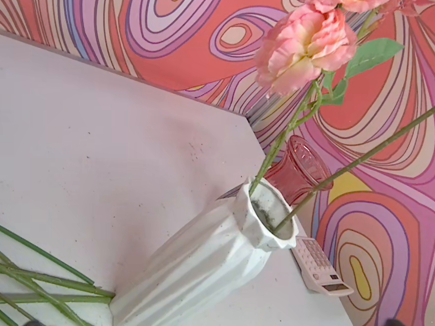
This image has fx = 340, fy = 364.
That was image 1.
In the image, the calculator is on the right.
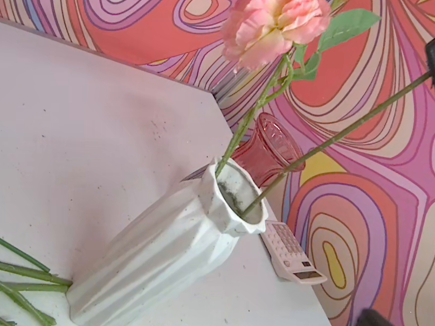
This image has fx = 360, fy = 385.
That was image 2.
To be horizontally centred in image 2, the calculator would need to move left.
